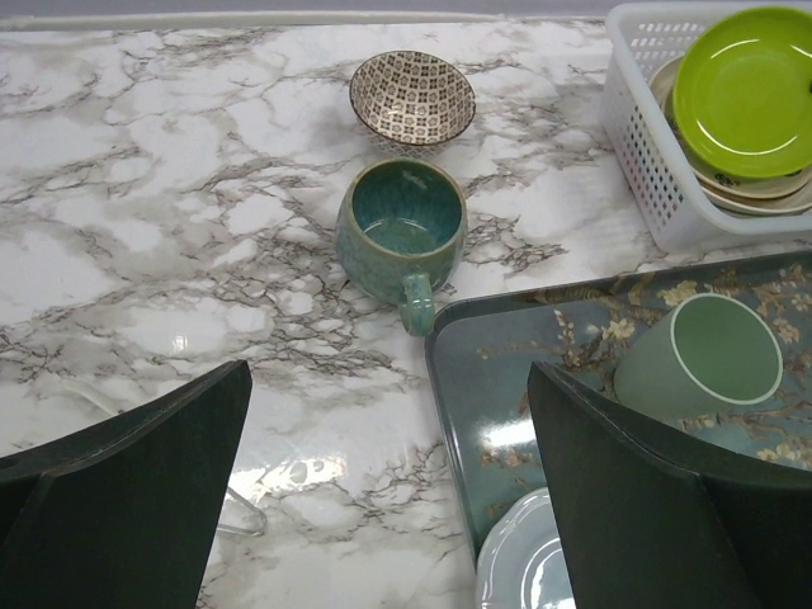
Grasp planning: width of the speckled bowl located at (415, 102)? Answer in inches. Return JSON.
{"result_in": 3.9}
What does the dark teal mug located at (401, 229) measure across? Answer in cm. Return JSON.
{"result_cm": 9.6}
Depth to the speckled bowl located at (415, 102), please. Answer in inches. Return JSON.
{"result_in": 19.7}
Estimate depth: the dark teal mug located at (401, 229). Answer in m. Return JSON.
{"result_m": 0.448}
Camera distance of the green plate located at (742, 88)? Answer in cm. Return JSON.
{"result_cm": 45.2}
